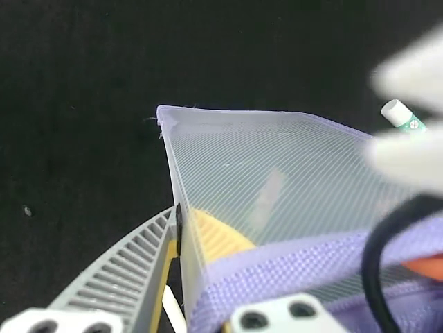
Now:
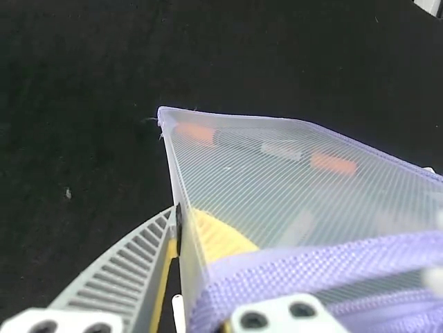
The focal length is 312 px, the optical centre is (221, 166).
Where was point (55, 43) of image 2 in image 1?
out of view
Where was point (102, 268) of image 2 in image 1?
on the gripper
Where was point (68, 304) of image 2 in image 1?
on the gripper
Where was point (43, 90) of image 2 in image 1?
out of view
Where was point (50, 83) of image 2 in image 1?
out of view
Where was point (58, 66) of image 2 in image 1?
out of view
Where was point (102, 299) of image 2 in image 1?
on the gripper
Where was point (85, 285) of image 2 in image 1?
on the gripper
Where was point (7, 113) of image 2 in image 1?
out of view
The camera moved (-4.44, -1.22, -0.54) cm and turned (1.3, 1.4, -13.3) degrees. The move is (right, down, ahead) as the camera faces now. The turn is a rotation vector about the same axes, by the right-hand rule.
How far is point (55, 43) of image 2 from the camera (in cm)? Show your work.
Same point in image 1: out of view, so can't triangulate
Depth ≈ 25.8 cm
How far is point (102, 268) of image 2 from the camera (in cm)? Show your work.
Same point in image 1: it moves with the camera, so can't triangulate
Depth ≈ 9.6 cm
